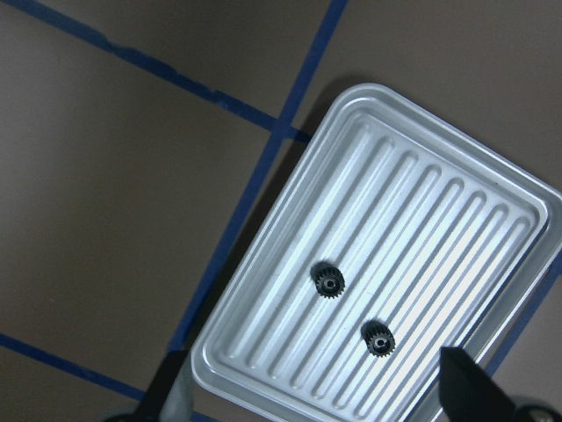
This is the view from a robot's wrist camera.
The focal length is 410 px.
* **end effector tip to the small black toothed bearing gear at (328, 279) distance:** 14.2 cm
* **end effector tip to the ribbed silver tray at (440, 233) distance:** 18.2 cm
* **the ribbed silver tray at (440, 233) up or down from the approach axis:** up
